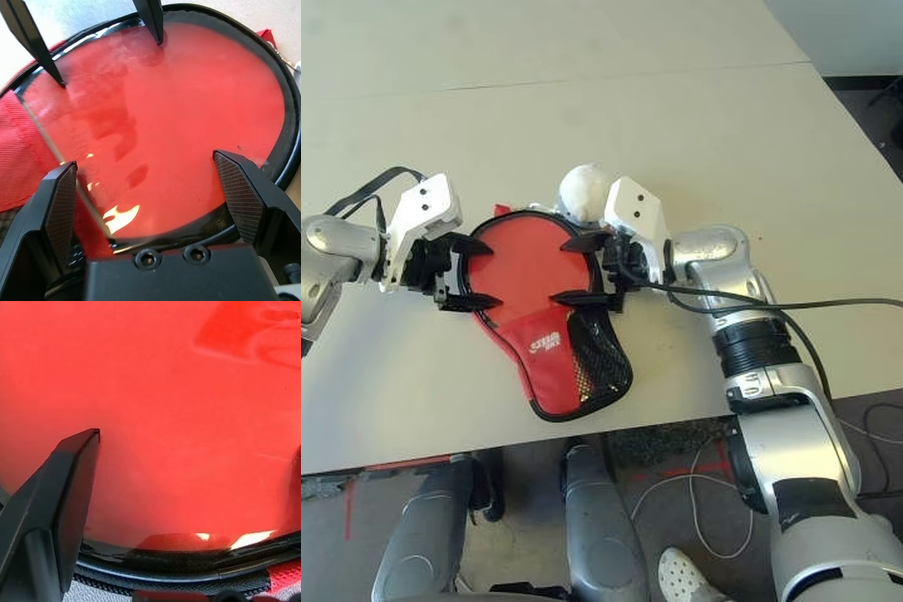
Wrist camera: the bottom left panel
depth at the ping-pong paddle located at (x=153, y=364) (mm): 144
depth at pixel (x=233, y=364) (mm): 142
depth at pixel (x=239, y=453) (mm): 130
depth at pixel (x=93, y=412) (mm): 138
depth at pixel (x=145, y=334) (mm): 149
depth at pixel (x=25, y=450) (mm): 133
